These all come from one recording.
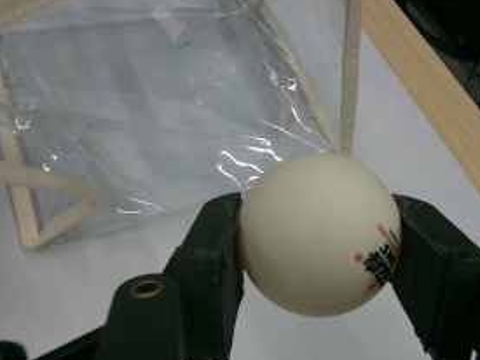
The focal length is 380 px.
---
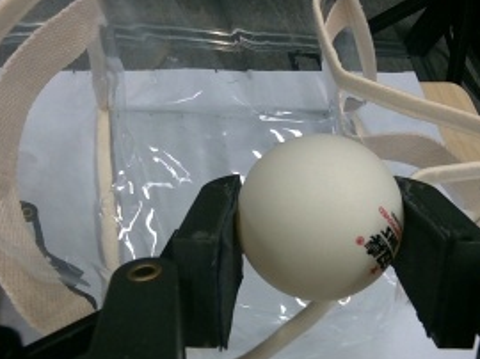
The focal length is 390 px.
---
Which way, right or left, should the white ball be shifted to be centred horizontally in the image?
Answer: left
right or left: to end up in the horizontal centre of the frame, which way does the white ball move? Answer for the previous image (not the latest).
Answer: left
